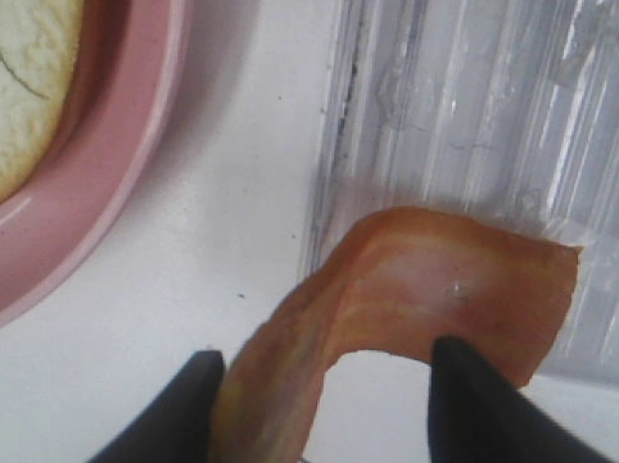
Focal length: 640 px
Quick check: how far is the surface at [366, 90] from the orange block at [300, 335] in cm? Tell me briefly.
No orange block in view, so I can't say.
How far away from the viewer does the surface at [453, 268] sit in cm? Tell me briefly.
I'd say 16.5 centimeters.
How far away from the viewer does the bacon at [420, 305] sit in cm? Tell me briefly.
The bacon at [420, 305] sits about 16.9 centimeters away.
